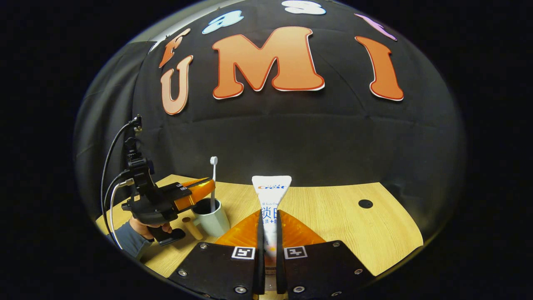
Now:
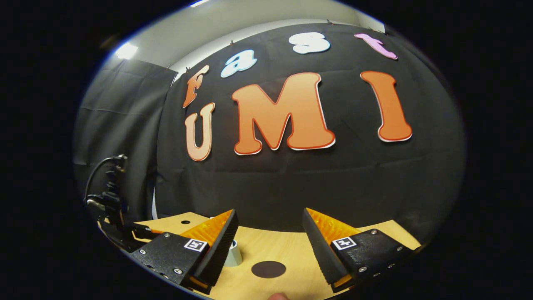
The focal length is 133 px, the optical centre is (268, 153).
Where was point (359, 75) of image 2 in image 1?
[353, 37]
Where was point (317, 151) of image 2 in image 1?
[305, 94]
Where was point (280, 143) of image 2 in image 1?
[263, 84]
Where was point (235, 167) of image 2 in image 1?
[215, 114]
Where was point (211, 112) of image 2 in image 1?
[189, 64]
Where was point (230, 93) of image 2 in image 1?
[210, 44]
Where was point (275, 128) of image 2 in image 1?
[259, 70]
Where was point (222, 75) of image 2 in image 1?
[204, 32]
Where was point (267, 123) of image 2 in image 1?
[250, 66]
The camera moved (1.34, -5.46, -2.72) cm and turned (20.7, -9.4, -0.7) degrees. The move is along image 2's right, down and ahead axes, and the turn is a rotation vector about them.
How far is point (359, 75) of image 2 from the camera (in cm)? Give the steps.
In image 1: (353, 37)
Lens distortion: too large to triangulate
Depth: about 30.2 cm
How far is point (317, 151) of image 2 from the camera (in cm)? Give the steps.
In image 1: (305, 94)
Lens distortion: too large to triangulate
Depth: about 39.0 cm
